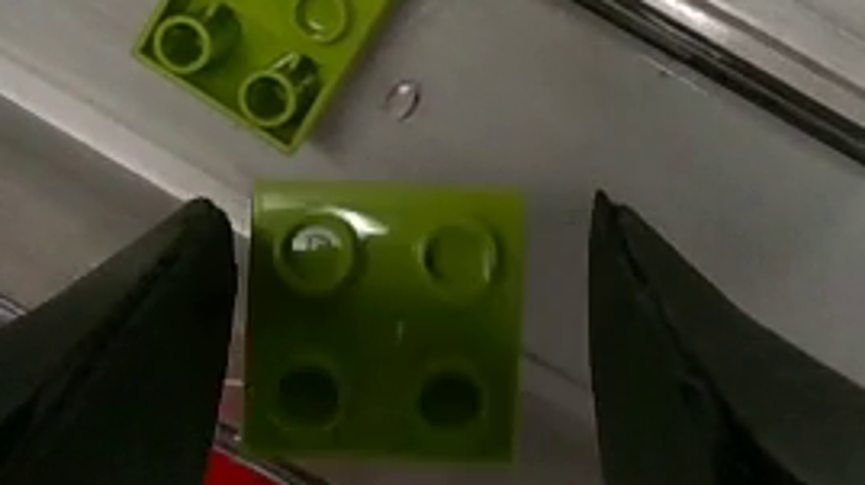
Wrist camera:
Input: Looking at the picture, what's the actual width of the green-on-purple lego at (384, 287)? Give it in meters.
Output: ~0.032m
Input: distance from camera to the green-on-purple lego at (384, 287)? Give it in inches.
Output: ~5.8in
